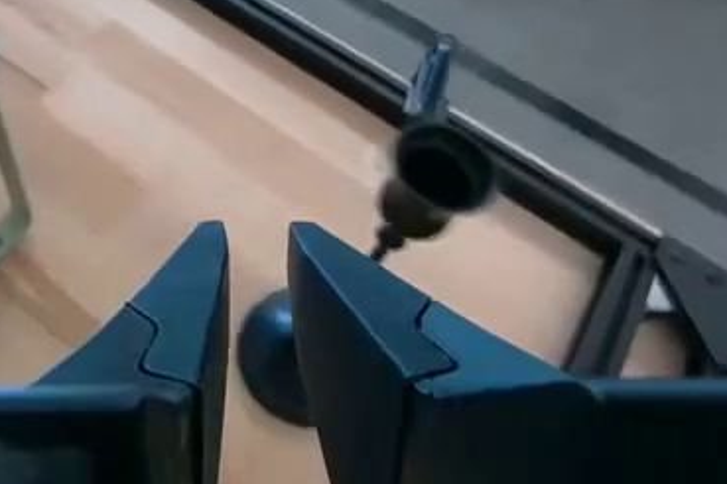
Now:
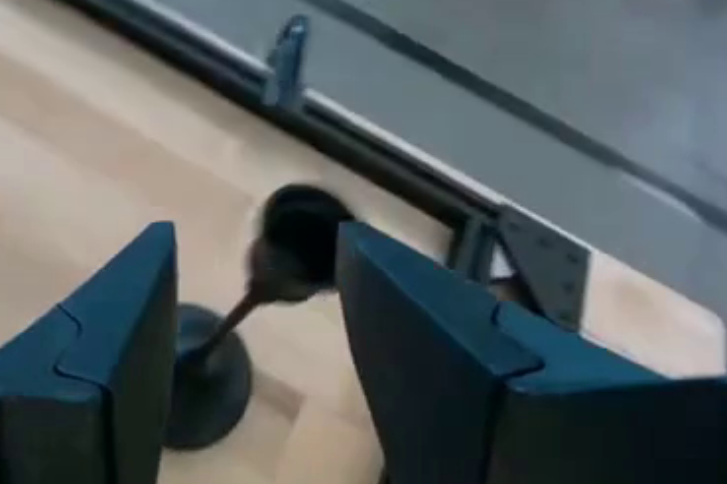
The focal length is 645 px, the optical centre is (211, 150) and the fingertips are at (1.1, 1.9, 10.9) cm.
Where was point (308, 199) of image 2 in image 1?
[441, 137]
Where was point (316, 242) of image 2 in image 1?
[449, 177]
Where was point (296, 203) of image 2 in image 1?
[430, 140]
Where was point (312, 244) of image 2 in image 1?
[445, 179]
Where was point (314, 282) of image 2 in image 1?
[450, 207]
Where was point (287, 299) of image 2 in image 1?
[421, 234]
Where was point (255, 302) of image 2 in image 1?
[386, 248]
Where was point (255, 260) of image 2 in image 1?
[386, 203]
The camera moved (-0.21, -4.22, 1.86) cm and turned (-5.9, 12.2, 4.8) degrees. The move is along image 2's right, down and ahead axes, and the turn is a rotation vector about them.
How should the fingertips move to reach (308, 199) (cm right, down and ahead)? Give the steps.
Same point in image 1: (441, 137)
Lens distortion: small
Without the rotation = (441, 137) rotated by (5.9, -12.2, -4.8) degrees = (292, 59)
Parallax in y = 59 − 199 = -140 px
Pixels from centre = 59 − 150 = -91 px
Depth = (focal length × move down − pixels from centre × move ahead) / parallax = (645 × (-4.22) − (-91) × 1.86) / (-140) = (-2721.9 − (-169.26)) / (-140) = -2552.64 / (-140) = 18.2 cm
Right of the camera = (x − centre x) × depth / focal length = (308 − 211) × 18.2 / 645 = 2.7 cm
Down from the camera = (y − centre y) × depth / focal length = (199 − 150) × 18.2 / 645 = 1.4 cm
Offset = (right, down, depth) − fingertips = (2.7, 1.4, 18.2) − (1.1, 1.9, 10.9) = (1.6, -0.5, 7.3) cm
If I closed now, would that point be between the fingertips? no
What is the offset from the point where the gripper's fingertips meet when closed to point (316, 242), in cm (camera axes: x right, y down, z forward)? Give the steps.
Same point in image 1: (449, 177)
Lens distortion: small
Without the rotation = (449, 177) rotated by (5.9, -12.2, -4.8) degrees = (301, 97)
Parallax in y = 97 − 242 = -145 px
Pixels from centre = 97 − 150 = -53 px
Depth = (focal length × move down − pixels from centre × move ahead) / parallax = (645 × (-4.22) − (-53) × 1.86) / (-145) = (-2721.9 − (-98.58)) / (-145) = -2623.32 / (-145) = 18.1 cm
Right of the camera = (x − centre x) × depth / focal length = (316 − 211) × 18.1 / 645 = 2.9 cm
Down from the camera = (y − centre y) × depth / focal length = (242 − 150) × 18.1 / 645 = 2.6 cm
Offset = (right, down, depth) − fingertips = (2.9, 2.6, 18.1) − (1.1, 1.9, 10.9) = (1.8, 0.7, 7.2) cm
If I closed now, would that point be between the fingertips? no
